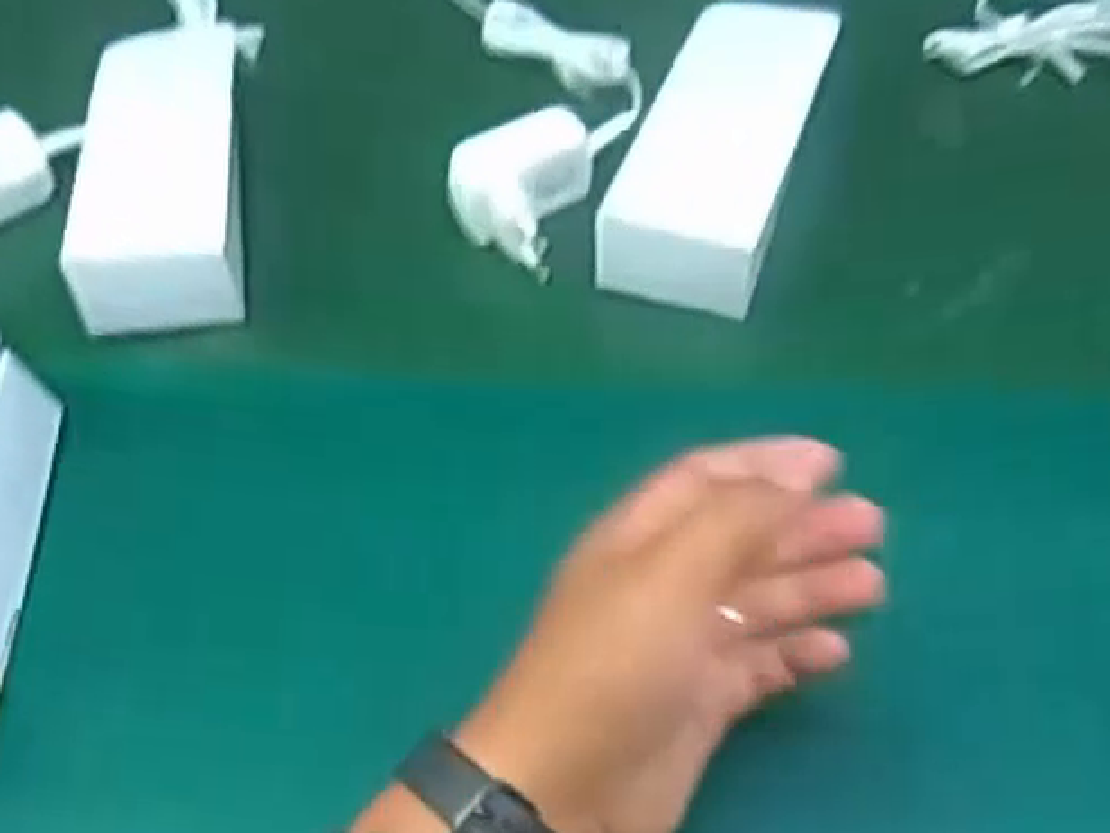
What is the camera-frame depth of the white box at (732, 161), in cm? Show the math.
Edges: (757, 1), (659, 302)
Actual span parallel to the image plane ~ 13.5 cm
Apparent span = sqrt((757 - 659)**2 + (302 - 1)**2) = 317 px
Focal length ~ 1370 px
Distance from the camera = focal length * actual span / apparent span = 1370 * 13.5 / 317 = 58.3 cm
